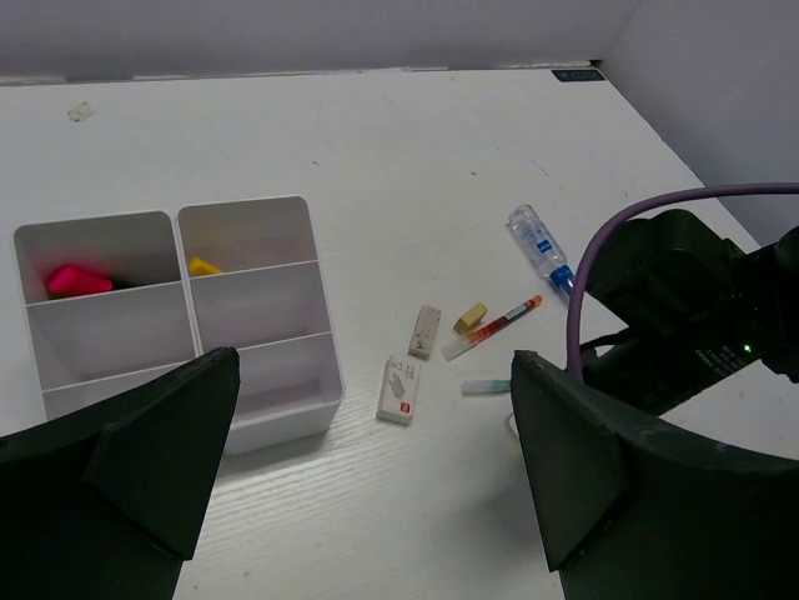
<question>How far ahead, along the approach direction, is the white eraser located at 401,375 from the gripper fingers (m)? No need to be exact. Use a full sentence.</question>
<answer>The white eraser located at 401,375 lies ahead of the gripper tips, along the gripper axis, by 0.15m.</answer>
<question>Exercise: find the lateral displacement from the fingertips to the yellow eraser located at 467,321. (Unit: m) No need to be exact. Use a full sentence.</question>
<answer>Laterally, the yellow eraser located at 467,321 lies away from the gripper tips by 0.08m to the right.</answer>
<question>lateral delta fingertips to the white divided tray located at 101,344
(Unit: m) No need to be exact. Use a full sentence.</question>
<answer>With respect to the gripper tips, the lateral displacement of the white divided tray located at 101,344 is 0.21m to the left.</answer>
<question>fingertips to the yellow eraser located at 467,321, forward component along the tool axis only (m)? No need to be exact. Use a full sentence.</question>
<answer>Depth-wise, along the approach, the yellow eraser located at 467,321 lies in front of the fingers by 0.21m.</answer>
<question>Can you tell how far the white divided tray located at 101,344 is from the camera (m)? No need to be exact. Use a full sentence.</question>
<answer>From the lens, the white divided tray located at 101,344 is about 0.36m away.</answer>
